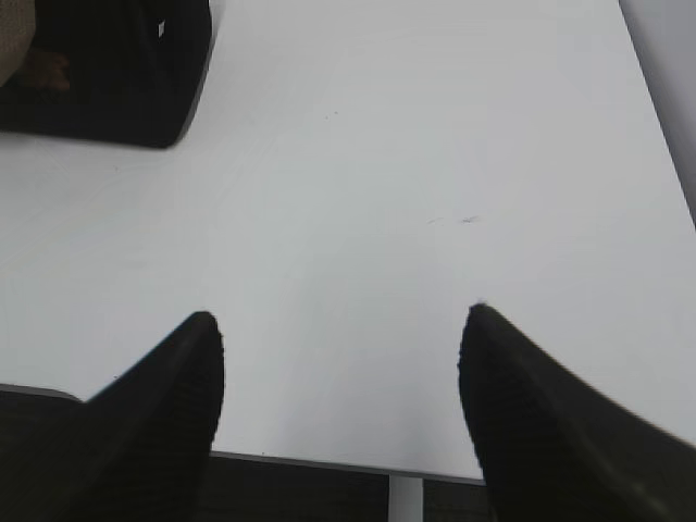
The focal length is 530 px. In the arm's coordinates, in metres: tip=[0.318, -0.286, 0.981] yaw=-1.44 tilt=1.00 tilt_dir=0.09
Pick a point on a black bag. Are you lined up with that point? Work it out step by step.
Black bag: at (103, 72)
Where the gripper would land if lowered straight down: (316, 495)
Error right in the image ≈ -0.153 m
Error up in the image ≈ 0.263 m
Image right, in the arm's axes = (cos(yaw), sin(yaw)) = (cos(-1.44), sin(-1.44)) = (0.130, -0.991)
Image up, in the arm's axes = (-sin(yaw), cos(yaw)) = (0.991, 0.130)
Move = error right · image right + error up · image up = -0.153 · (0.130, -0.991) + 0.263 · (0.991, 0.130) = (0.241, 0.186) m
Target = tip + move = (0.318, -0.286) + (0.241, 0.186) = (0.559, -0.100) m
Distance to move = √(0.241² + 0.186²) = 0.304 m
Lined up (within 0.02 m)? 0.304 ≥ 0.02, so no
